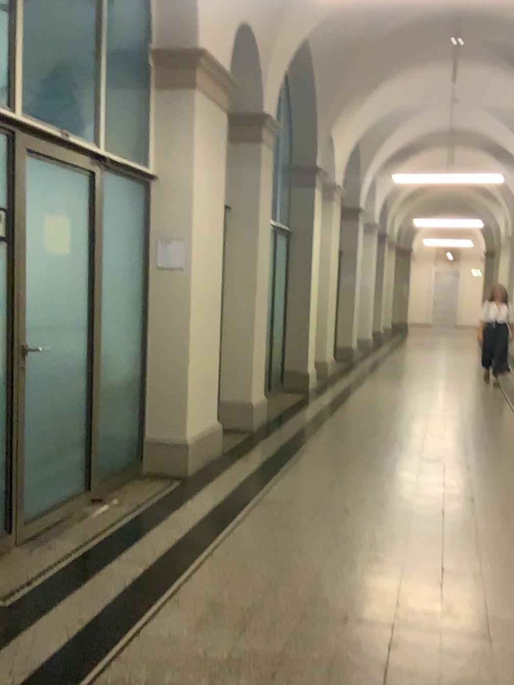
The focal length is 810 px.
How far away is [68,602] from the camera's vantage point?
3.50m

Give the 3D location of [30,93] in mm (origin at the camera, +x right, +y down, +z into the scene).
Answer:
(-1239, -1359, 4529)

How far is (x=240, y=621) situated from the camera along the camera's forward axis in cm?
335

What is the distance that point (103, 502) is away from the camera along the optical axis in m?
4.96

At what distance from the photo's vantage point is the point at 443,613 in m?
3.47

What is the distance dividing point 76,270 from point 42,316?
0.52 metres

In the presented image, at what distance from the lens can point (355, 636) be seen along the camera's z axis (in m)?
3.23

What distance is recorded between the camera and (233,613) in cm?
342

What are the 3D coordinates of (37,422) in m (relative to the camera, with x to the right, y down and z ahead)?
(-1.23, 0.45, 4.59)

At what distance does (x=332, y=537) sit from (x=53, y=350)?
1.92 metres

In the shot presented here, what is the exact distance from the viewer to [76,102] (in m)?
5.06

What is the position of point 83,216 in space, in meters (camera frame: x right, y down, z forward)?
(-1.05, -0.77, 5.02)

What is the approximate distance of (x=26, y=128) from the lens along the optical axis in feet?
13.9

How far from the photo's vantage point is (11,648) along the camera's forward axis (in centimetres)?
306
